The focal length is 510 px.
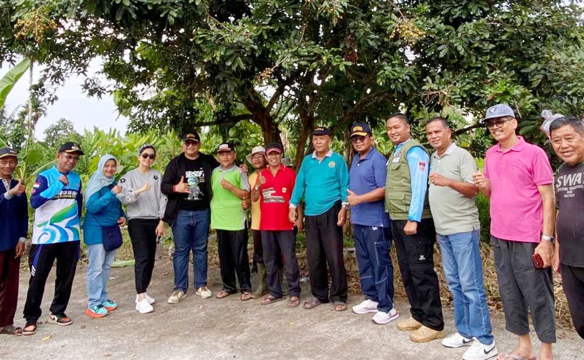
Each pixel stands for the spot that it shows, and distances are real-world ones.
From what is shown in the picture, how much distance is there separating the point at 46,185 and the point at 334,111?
11.7ft

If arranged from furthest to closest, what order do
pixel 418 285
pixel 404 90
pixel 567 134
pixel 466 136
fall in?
pixel 466 136 > pixel 404 90 > pixel 418 285 > pixel 567 134

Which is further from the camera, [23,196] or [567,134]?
[23,196]

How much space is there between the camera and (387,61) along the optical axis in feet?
17.1

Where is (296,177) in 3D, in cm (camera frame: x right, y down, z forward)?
(5, -2, 545)

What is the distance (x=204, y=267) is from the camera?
5810mm

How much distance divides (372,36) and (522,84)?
154 centimetres

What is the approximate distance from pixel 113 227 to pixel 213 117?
138 inches

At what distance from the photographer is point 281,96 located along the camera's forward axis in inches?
306

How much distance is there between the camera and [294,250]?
17.6 ft

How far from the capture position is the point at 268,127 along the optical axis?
7620 mm

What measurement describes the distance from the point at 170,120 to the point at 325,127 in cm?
255

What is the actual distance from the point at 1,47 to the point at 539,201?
21.8 ft

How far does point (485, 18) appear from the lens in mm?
5090

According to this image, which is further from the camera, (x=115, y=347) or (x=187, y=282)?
(x=187, y=282)

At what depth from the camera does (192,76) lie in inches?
254

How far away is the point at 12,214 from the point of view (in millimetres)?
4622

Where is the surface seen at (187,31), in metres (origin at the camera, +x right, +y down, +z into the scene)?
(-1.10, -1.55, 5.50)

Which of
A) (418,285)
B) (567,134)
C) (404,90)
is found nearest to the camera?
(567,134)

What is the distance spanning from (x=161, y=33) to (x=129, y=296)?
10.2 feet

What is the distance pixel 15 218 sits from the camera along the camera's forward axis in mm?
4646

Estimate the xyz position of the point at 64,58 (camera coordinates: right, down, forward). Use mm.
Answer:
(-3218, -1709, 7454)
